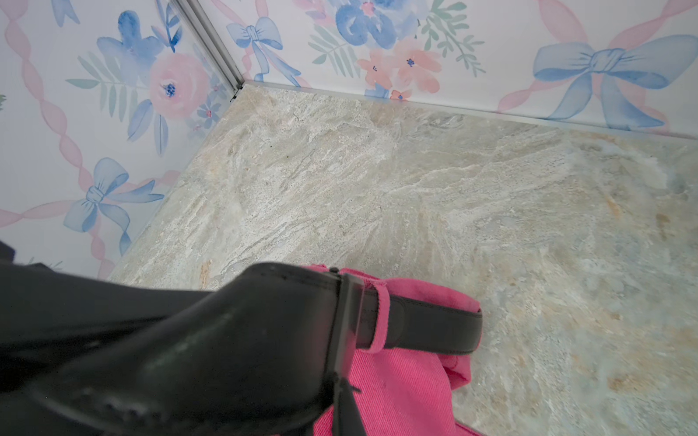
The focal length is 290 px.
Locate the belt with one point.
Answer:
[422, 326]

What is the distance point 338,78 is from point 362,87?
2.10 inches

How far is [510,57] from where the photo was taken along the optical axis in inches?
16.71

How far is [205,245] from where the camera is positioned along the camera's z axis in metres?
0.49

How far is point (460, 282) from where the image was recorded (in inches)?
14.71

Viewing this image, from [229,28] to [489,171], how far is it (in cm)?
57.4

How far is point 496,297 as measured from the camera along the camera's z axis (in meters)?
0.36

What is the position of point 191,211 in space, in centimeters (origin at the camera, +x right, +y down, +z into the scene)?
(-30.0, -1.0, 53.8)

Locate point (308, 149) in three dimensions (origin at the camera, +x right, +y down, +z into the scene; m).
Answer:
(-0.077, -0.116, 0.538)

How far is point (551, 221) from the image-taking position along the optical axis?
384mm

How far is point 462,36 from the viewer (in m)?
0.43

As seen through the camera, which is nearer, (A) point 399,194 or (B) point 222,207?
(A) point 399,194

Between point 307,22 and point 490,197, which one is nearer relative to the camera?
point 490,197

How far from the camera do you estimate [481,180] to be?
429mm

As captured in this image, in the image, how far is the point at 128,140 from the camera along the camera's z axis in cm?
55.8

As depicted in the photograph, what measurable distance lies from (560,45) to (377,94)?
273mm

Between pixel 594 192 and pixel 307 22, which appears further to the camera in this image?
pixel 307 22

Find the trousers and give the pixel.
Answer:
(403,400)

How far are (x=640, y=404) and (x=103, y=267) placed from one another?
32.66 inches
